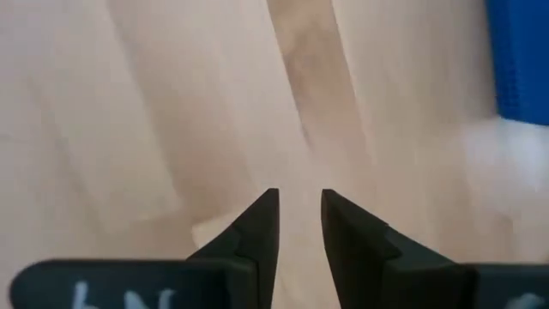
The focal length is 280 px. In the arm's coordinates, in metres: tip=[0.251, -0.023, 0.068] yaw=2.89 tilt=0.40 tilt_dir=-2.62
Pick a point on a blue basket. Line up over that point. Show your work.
Blue basket: at (517, 16)
Going straight down, the gripper lands at: (253, 172)
Error right in the picture ≈ 0.194 m
Error up in the picture ≈ 0.114 m
Picture right, in the arm's axes = (cos(yaw), sin(yaw)) = (cos(2.89), sin(2.89)) = (-0.969, 0.249)
Picture up, in the arm's axes = (-sin(yaw), cos(yaw)) = (-0.249, -0.969)
Move = error right × picture right + error up × picture up = 0.194 × (-0.969, 0.249) + 0.114 × (-0.249, -0.969) = (-0.216, -0.062) m
Target = tip + move = (0.251, -0.023) + (-0.216, -0.062) = (0.035, -0.085) m
Length of the move = √((-0.216)² + (-0.062)²) = 0.225 m
Lined up before the move (within 0.02 m)? 0.225 ≥ 0.02, so no
